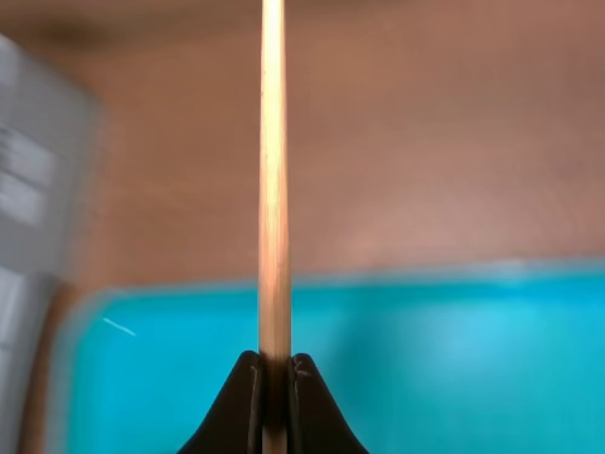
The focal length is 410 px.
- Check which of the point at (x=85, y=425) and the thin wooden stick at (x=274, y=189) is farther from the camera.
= point at (x=85, y=425)
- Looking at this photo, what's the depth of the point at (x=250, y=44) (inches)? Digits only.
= 14
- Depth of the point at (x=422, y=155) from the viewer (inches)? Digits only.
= 12
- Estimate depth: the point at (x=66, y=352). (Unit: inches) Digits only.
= 12
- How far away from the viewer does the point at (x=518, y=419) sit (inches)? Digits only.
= 10
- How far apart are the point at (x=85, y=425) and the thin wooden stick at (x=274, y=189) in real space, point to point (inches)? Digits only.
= 12
